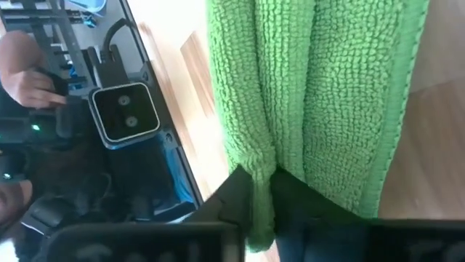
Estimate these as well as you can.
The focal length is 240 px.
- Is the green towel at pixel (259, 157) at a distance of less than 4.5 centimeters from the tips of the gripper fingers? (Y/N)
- Y.
